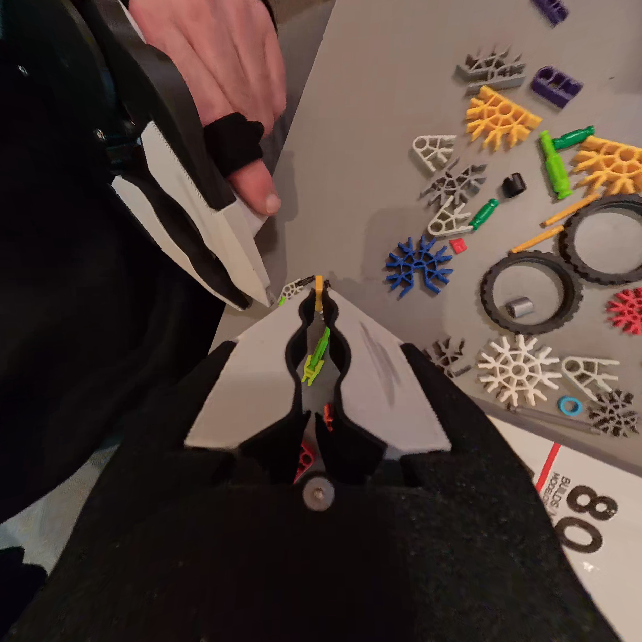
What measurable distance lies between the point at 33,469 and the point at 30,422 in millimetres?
36

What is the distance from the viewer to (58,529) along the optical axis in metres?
1.118

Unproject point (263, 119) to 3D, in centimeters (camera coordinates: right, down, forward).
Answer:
(-3.4, -11.6, 15.7)

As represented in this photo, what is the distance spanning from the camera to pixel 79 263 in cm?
18.1

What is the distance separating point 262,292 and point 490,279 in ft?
0.425

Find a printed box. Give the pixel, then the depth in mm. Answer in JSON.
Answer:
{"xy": [593, 522], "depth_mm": 130}

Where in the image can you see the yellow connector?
(318, 292)

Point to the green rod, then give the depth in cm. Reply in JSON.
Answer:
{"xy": [316, 357], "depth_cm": 17.8}

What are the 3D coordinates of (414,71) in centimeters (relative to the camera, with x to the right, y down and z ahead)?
(5.8, -15.6, 16.9)

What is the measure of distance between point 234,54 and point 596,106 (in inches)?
7.42

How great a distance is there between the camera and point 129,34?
0.096m

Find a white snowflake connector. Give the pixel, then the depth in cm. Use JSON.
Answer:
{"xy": [518, 369], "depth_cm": 15.0}

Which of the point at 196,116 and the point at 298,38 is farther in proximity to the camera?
the point at 298,38

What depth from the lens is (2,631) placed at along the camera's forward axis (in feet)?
0.526

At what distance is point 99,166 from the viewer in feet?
0.490

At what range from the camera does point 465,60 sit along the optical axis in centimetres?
16.1

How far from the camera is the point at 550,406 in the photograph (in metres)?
0.146

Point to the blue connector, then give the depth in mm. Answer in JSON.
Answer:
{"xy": [419, 266], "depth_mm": 161}

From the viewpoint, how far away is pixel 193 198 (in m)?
0.128

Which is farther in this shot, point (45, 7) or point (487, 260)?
point (487, 260)

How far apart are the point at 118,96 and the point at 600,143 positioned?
8.88 inches

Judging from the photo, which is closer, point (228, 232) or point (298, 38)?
point (228, 232)
